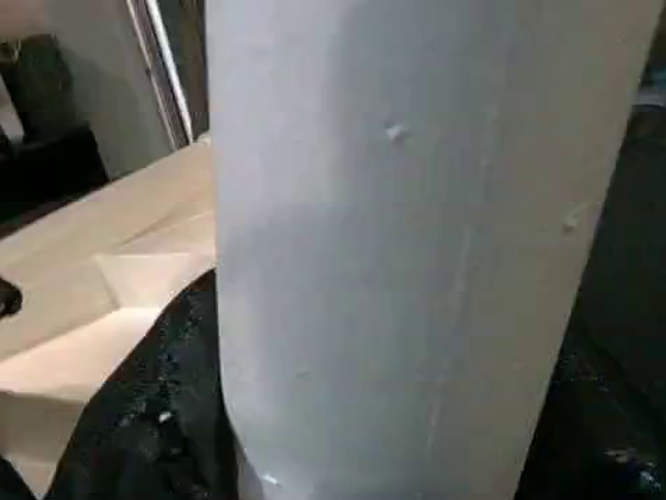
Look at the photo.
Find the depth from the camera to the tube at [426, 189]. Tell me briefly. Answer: 2.0 inches from the camera.
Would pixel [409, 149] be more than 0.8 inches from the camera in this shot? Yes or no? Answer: Yes.
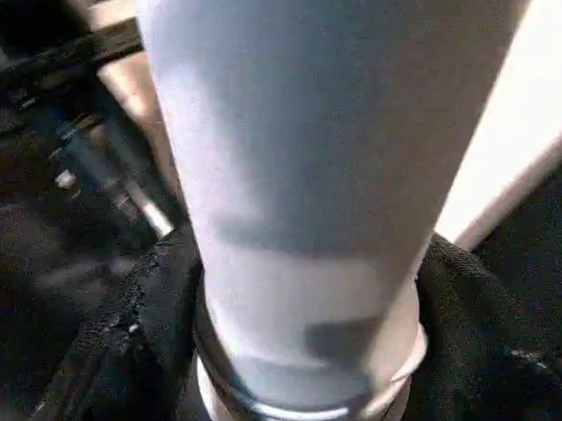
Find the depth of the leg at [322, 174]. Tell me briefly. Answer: 1.9 inches from the camera.
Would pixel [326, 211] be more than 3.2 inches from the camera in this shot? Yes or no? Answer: No.
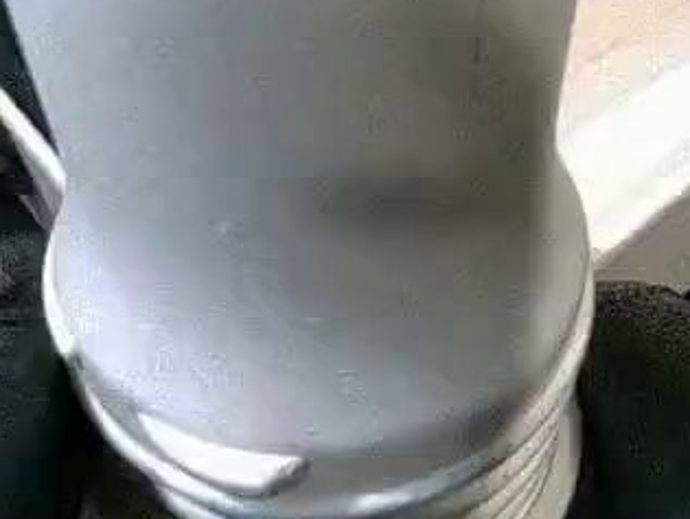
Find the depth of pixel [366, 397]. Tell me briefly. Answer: 2.9 inches from the camera.
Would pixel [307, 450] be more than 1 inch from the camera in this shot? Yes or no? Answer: Yes.
